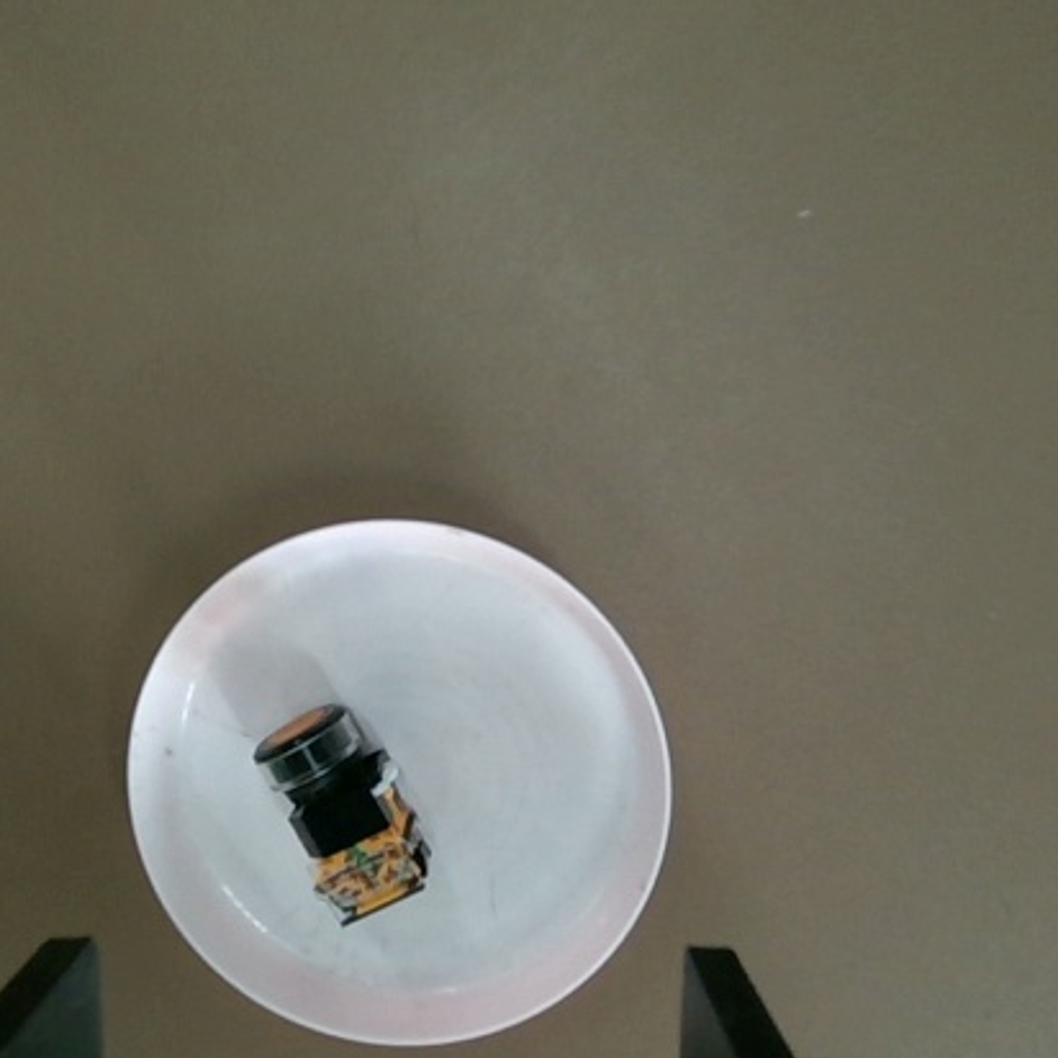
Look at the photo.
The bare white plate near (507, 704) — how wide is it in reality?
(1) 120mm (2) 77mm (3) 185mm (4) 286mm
3
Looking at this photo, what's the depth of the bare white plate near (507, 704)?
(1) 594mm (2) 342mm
2
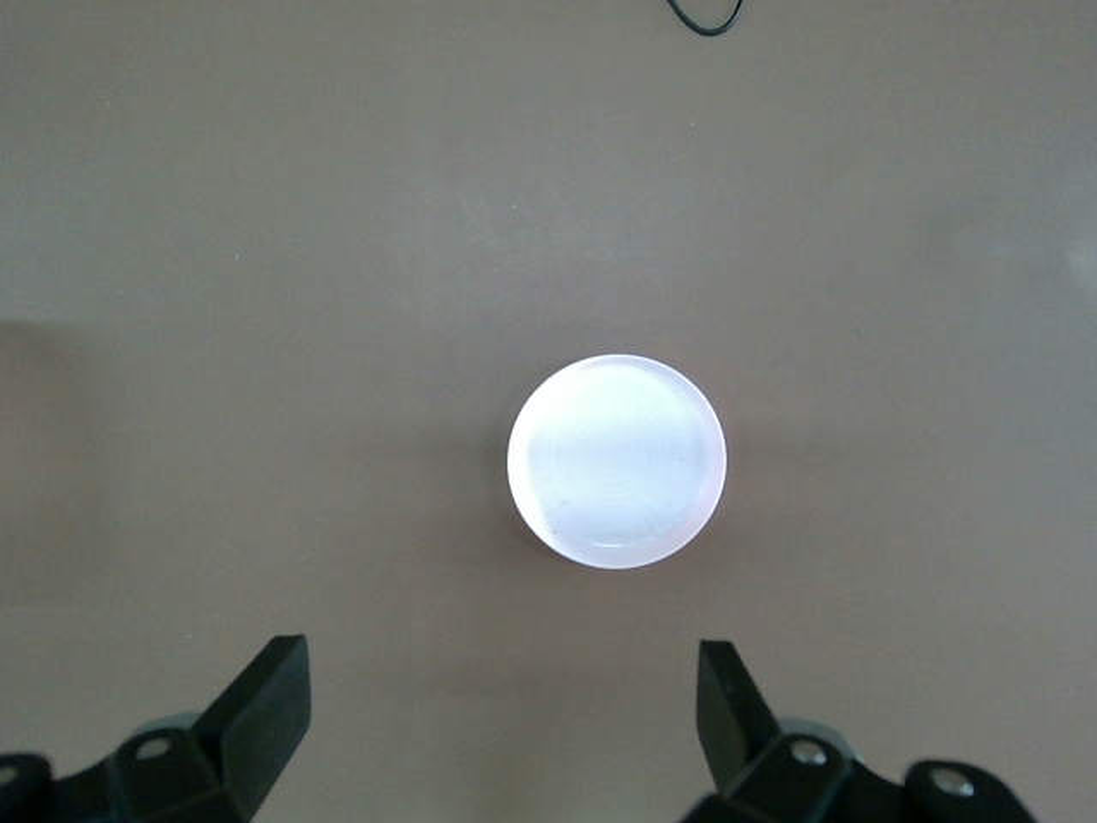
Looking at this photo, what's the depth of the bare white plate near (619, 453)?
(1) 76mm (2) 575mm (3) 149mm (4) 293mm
2
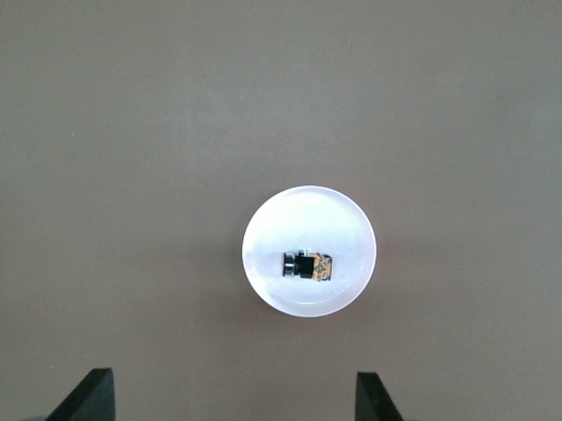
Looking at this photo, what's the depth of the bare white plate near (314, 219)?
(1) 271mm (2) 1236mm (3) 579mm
3
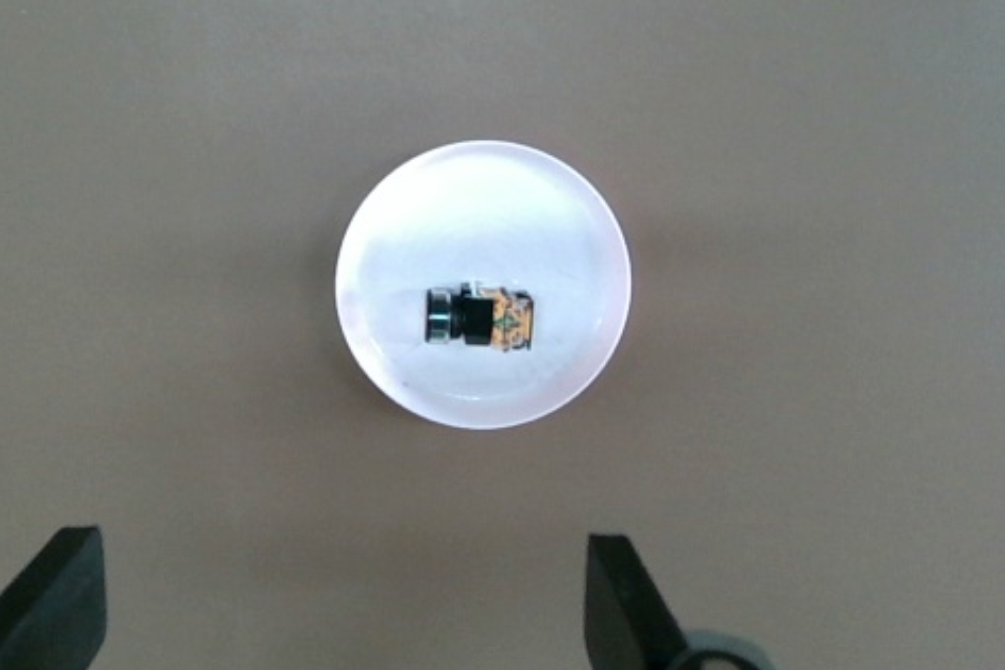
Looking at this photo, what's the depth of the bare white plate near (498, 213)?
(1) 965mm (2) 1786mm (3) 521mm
3
